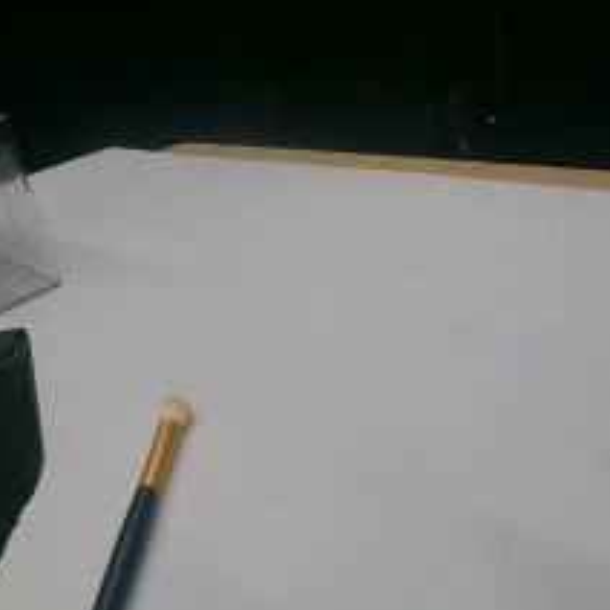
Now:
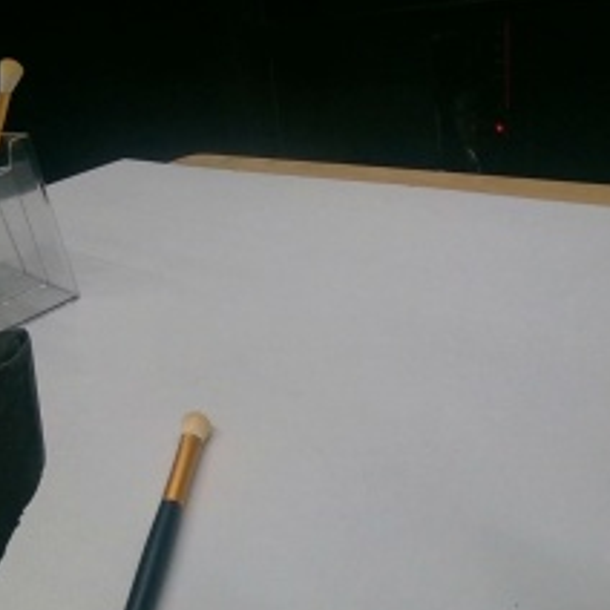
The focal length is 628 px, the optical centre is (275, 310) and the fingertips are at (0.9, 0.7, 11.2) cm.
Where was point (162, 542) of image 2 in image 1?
[137, 529]
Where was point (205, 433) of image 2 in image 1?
[185, 418]
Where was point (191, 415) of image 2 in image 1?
[171, 400]
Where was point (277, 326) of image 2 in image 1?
[263, 311]
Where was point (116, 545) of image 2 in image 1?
[91, 535]
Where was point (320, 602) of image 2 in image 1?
[301, 591]
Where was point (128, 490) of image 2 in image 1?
[104, 478]
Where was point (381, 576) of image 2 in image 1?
[365, 565]
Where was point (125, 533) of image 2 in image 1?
[101, 523]
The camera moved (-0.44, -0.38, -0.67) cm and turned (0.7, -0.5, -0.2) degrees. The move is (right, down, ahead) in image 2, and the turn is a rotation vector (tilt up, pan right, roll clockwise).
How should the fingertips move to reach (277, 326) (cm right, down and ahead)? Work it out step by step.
Same point in image 1: (263, 311)
Lens distortion: small
With the camera's turn undone = (263, 311) rotated by (-0.7, 0.5, 0.2) degrees = (268, 319)
Disparity in x = 268 - 277 = -9 px, too small to triangulate
Depth by eye ≈ 31.4 cm
Right of the camera = (x - centre x) · depth / focal length = (277 - 275) · 31.4 / 628 = 0.1 cm
Down from the camera = (y - centre y) · depth / focal length = (326 - 310) · 31.4 / 628 = 0.8 cm
From the fingertips = (right, down, depth) - fingertips = (0.1, 0.8, 31.4) - (0.9, 0.7, 11.2) = (-0.8, 0.1, 20.2) cm
Is that point where the fingertips would close? no
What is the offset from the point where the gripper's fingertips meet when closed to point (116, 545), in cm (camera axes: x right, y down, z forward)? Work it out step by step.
Same point in image 1: (91, 535)
Lens distortion: small
With the camera's turn undone = (91, 535) rotated by (-0.7, 0.5, 0.2) degrees = (95, 542)
Disparity in x = 95 - 116 = -21 px
Pixels from centre = 95 - 275 = -180 px
Depth = (focal length · move right - pixels from centre · move ahead) / disparity = (628 · (-0.44) - (-180) · (-0.67)) / (-21) = (-276.32 - 120.6) / (-21) = -396.92 / (-21) = 18.9 cm
Right of the camera = (x - centre x) · depth / focal length = (116 - 275) · 18.9 / 628 = -4.8 cm
Down from the camera = (y - centre y) · depth / focal length = (545 - 310) · 18.9 / 628 = 7.1 cm
From the fingertips = (right, down, depth) - fingertips = (-4.8, 7.1, 18.9) - (0.9, 0.7, 11.2) = (-5.7, 6.4, 7.7) cm
Is that point where the fingertips would close? no
